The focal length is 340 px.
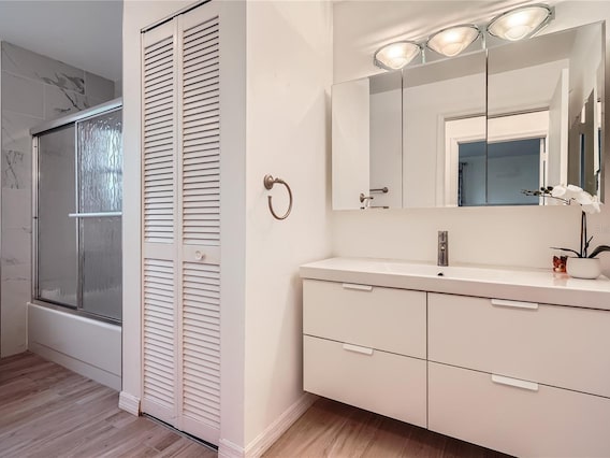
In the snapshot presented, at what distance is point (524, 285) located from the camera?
1.26 m

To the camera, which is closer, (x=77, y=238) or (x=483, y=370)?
(x=483, y=370)

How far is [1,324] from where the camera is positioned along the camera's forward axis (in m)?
2.53

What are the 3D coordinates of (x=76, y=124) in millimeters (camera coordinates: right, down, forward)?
(-1722, -789, 2445)

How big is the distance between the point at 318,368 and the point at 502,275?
0.96 meters

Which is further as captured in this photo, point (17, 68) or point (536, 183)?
point (17, 68)

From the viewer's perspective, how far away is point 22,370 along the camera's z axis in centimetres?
230

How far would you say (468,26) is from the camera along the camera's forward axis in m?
1.75

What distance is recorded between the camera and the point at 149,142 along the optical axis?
5.67 feet

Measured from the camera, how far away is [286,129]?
5.47 feet

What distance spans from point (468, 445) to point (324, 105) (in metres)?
1.91

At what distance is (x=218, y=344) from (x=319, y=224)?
0.89m

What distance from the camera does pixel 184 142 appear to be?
1.60 m

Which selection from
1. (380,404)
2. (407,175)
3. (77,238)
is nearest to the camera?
(380,404)

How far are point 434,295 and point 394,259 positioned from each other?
56 centimetres

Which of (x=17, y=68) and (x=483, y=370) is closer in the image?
(x=483, y=370)

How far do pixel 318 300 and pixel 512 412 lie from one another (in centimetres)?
88

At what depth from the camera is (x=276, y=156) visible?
1594mm

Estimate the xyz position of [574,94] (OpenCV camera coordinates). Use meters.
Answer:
(1.19, -0.60, 1.54)

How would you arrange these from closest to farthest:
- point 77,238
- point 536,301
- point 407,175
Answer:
point 536,301 < point 407,175 < point 77,238

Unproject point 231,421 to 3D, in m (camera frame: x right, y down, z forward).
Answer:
(-0.32, 0.83, 1.43)

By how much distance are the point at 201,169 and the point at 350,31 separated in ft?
4.36

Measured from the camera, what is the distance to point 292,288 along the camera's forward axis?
1.74 m
